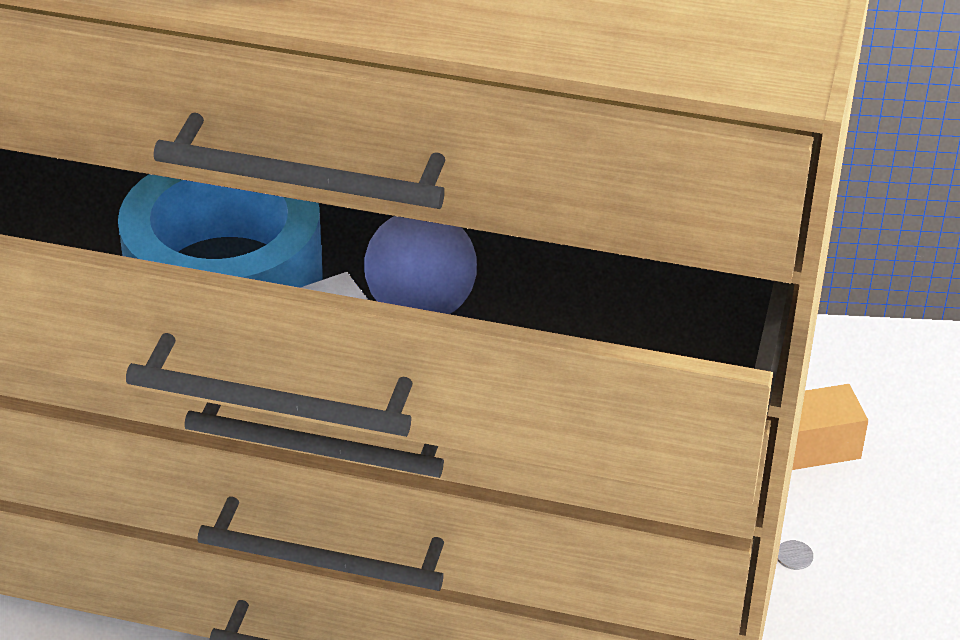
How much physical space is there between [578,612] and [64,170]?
0.41 meters

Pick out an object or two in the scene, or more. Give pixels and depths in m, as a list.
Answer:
- ball [420,265]: 1.131 m

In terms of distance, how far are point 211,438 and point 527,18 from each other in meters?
0.35

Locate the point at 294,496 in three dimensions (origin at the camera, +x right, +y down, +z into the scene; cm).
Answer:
(-11.1, 10.5, 126.0)

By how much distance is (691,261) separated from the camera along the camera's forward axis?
3.492 ft

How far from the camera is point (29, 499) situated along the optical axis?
132.4 centimetres

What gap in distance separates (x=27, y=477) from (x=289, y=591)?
17.8 cm

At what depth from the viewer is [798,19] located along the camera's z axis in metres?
1.06

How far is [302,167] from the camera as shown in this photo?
104.6 centimetres

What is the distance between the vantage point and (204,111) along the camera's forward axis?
107.8 cm

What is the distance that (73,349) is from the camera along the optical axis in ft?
3.69

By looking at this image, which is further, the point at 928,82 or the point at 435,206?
the point at 928,82

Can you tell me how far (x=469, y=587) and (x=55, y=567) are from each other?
28.3 centimetres

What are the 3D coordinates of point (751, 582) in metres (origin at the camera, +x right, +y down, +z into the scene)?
(0.166, 0.161, 1.292)

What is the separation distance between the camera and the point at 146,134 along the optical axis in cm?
109.8

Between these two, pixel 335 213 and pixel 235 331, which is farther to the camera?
pixel 335 213

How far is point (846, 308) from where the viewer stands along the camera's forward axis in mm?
1968
